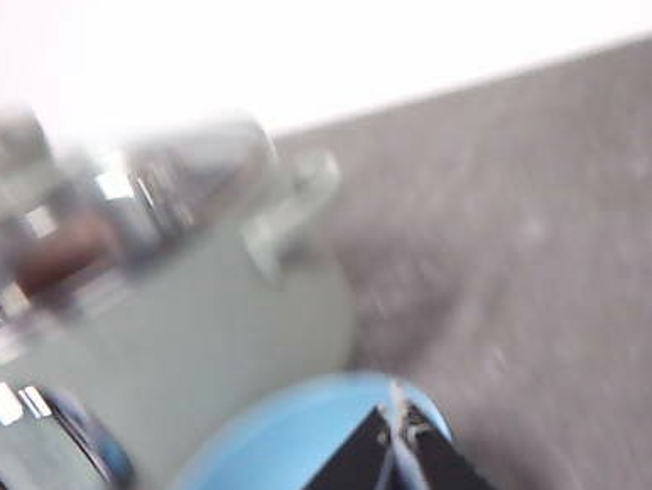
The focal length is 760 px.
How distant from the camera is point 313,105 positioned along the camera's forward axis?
0.94 m

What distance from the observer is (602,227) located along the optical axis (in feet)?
1.54

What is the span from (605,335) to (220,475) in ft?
0.66

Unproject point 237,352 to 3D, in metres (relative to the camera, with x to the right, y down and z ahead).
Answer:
(-0.039, 0.048, 0.344)

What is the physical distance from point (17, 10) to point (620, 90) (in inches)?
29.30

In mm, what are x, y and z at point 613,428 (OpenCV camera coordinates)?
(126, 81, 323)

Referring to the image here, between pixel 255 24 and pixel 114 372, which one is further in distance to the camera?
pixel 255 24

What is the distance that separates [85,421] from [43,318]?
0.147 feet

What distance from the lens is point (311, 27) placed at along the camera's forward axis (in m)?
0.88

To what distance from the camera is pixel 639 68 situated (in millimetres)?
675

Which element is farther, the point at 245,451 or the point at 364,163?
the point at 364,163

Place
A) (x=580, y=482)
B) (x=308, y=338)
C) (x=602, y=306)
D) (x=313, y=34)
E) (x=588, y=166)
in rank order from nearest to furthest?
1. (x=580, y=482)
2. (x=308, y=338)
3. (x=602, y=306)
4. (x=588, y=166)
5. (x=313, y=34)

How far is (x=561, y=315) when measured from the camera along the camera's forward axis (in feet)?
1.34

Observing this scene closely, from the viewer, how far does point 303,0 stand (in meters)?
0.87

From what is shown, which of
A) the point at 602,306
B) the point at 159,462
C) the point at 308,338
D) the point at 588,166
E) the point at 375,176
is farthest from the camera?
the point at 375,176

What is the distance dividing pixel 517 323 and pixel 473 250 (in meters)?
0.10

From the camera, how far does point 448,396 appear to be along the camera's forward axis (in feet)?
1.28

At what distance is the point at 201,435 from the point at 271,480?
0.120 ft

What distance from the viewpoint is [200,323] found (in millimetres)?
333

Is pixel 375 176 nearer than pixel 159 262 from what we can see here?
No

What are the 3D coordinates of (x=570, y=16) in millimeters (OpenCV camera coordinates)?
(246, -231, 762)

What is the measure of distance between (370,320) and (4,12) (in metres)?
0.76

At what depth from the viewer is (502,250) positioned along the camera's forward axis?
19.62 inches
